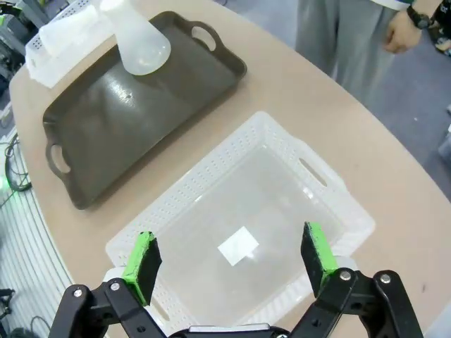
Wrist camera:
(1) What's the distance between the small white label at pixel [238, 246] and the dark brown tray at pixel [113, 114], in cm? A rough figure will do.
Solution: Best guess: 34 cm.
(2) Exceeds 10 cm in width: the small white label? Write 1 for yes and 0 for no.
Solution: 0
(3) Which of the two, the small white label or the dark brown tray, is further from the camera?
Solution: The more distant is the dark brown tray.
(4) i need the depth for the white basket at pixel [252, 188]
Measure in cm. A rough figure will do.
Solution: Looks like 38 cm.
